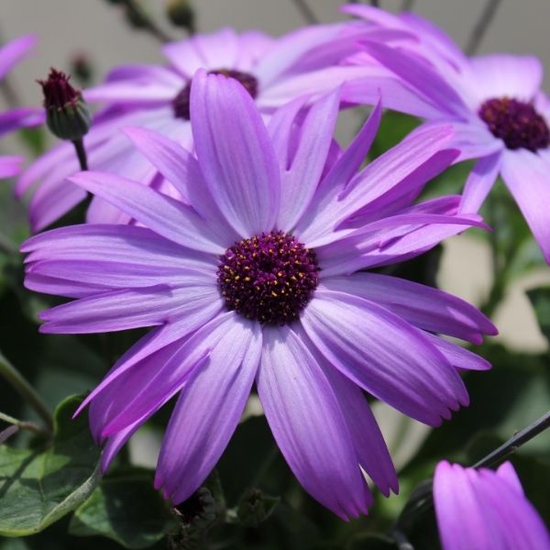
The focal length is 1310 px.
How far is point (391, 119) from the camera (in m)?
0.222
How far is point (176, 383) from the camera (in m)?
0.164
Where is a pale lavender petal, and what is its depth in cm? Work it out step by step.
Pixel: (309, 423)
Opposite edges: (267, 328), (351, 515)
Apparent size = sqrt((351 - 267)^2 + (515 - 328)^2) = 205 px
Physical size ≈ 2.5 cm
Distance = focal length * physical size / apparent size = 1310 * 2.5 / 205 = 16.0 cm
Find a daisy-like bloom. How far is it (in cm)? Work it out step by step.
Pixel: (265, 291)
Opposite edges: (30, 239), (485, 364)
Apparent size = sqrt((485 - 30)^2 + (364 - 239)^2) = 472 px
Physical size ≈ 6.1 cm
Distance = focal length * physical size / apparent size = 1310 * 6.1 / 472 = 16.9 cm
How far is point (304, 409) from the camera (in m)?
0.163
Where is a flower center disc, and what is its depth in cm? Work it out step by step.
Pixel: (269, 278)
Opposite edges: (218, 281), (318, 272)
Apparent size = sqrt((318 - 218)^2 + (281 - 272)^2) = 100 px
Physical size ≈ 1.4 cm
Distance = focal length * physical size / apparent size = 1310 * 1.4 / 100 = 18.3 cm
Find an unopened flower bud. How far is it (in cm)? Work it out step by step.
Pixel: (64, 107)
Opposite edges: (50, 70), (77, 138)
Apparent size = sqrt((77 - 50)^2 + (138 - 70)^2) = 73 px
Physical size ≈ 1.0 cm
Distance = focal length * physical size / apparent size = 1310 * 1.0 / 73 = 17.9 cm
